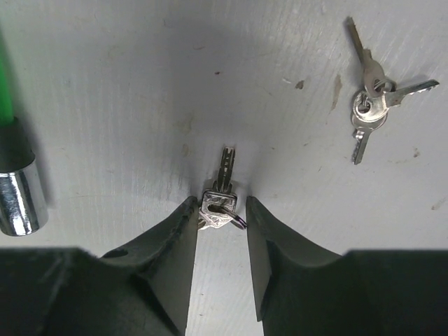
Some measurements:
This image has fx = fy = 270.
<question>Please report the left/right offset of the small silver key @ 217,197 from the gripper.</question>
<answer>Left by 0.3 centimeters.</answer>
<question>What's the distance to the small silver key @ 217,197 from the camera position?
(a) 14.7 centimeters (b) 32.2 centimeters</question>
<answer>a</answer>
